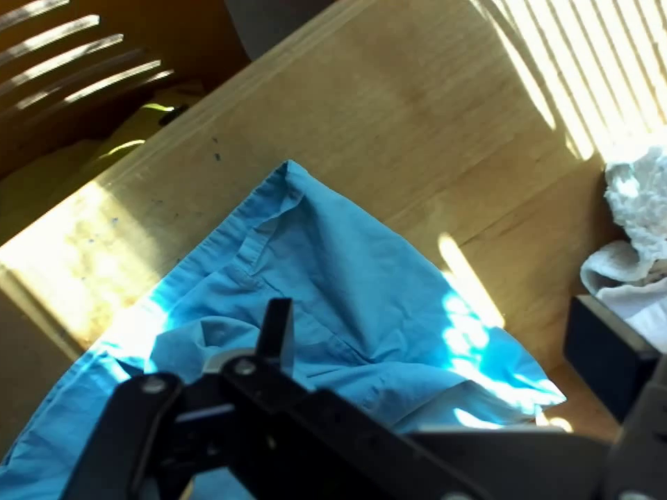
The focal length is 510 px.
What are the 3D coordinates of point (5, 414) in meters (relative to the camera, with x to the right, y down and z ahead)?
(-0.254, 0.127, 0.397)

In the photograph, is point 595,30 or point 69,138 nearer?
point 595,30

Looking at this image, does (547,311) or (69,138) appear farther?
(69,138)

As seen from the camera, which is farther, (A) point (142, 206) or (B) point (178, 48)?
(B) point (178, 48)

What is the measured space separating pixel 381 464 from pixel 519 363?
1.203 ft

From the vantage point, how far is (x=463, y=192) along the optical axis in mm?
382

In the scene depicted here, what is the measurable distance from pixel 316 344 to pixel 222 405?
28.0cm

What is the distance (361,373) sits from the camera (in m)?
0.38

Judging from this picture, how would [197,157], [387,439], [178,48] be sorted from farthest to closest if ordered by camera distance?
1. [178,48]
2. [197,157]
3. [387,439]

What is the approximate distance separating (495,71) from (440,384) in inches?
8.93

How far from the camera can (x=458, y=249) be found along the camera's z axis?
393 millimetres

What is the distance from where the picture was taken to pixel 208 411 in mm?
111

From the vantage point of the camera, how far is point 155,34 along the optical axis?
47.1 cm

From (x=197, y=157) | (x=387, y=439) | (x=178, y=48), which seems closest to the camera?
(x=387, y=439)

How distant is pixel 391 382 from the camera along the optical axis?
1.207 feet

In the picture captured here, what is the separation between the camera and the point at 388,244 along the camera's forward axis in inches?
14.74

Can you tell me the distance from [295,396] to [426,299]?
0.988 ft

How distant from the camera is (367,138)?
14.37 inches

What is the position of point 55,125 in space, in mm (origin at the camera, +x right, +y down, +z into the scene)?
(-299, -134, 552)

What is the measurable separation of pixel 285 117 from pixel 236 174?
5.3cm

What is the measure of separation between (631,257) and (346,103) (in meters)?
0.24

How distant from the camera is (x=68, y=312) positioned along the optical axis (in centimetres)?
37.9

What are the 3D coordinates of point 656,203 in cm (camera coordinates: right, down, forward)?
(21.7, -3.1, 34.2)
